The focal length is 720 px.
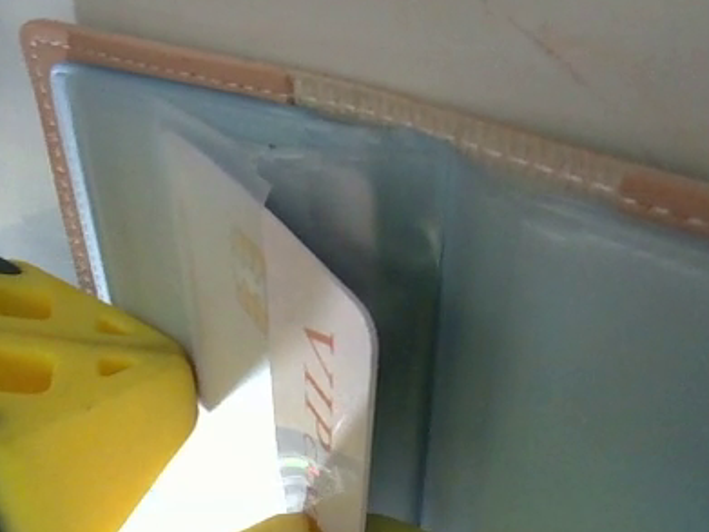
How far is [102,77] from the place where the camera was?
4.35 inches

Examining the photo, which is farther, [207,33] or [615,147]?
[207,33]

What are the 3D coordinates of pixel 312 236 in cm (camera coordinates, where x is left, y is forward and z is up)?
(0.5, 9.0, 0.4)

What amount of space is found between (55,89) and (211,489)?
7.8cm

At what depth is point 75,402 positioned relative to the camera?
0.102 meters

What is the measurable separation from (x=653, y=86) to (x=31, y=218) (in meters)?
0.136

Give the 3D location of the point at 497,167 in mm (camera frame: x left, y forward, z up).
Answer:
(-15, 74, 10)

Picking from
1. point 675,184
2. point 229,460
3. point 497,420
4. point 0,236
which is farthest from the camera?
point 0,236

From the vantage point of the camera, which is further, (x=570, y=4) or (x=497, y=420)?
(x=497, y=420)

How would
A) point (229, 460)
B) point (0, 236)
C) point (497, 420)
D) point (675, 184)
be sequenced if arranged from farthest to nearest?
point (0, 236) → point (229, 460) → point (497, 420) → point (675, 184)

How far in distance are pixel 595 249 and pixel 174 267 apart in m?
0.070

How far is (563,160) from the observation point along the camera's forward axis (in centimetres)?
7.0

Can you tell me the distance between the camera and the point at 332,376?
3.26 inches

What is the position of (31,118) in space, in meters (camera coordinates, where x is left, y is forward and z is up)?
(0.063, 0.138, 0.029)

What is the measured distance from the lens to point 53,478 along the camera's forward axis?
0.097 m

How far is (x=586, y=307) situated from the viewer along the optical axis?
72mm

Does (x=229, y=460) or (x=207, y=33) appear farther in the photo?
(x=229, y=460)

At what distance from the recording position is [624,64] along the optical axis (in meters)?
0.063

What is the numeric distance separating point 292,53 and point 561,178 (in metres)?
0.037

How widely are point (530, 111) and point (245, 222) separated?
40 millimetres

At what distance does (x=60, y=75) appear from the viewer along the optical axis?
0.388ft

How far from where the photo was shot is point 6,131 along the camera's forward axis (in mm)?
148
